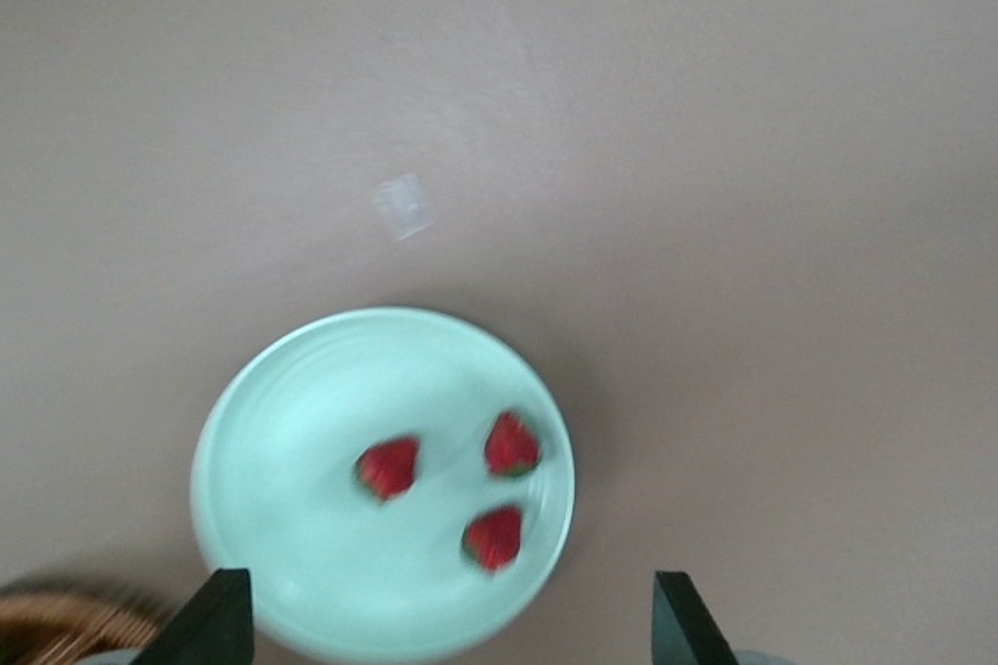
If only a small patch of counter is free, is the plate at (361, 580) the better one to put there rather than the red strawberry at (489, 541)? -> no
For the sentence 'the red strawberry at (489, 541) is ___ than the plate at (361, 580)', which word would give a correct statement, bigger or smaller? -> smaller
